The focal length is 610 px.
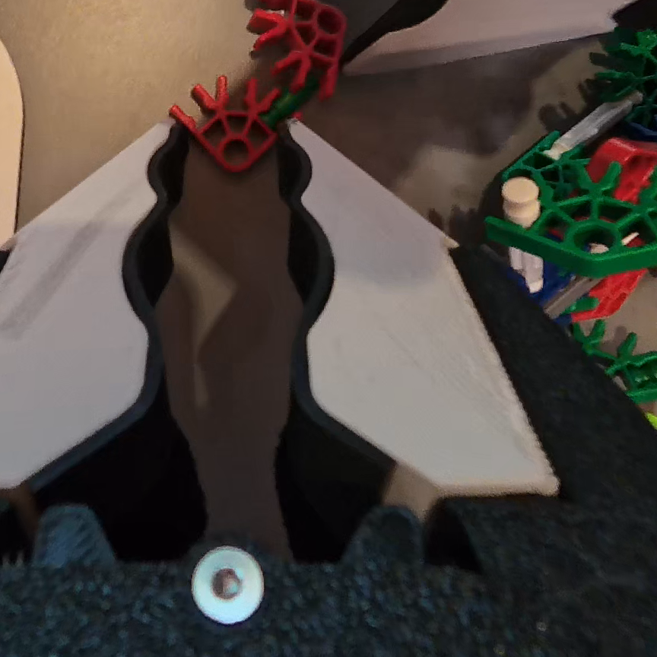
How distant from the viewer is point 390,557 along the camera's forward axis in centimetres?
6.4

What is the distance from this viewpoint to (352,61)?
0.14 meters

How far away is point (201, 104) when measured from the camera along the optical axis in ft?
0.47

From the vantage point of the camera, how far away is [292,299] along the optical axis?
16.5 cm

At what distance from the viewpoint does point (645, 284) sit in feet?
0.66

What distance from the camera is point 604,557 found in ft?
0.22
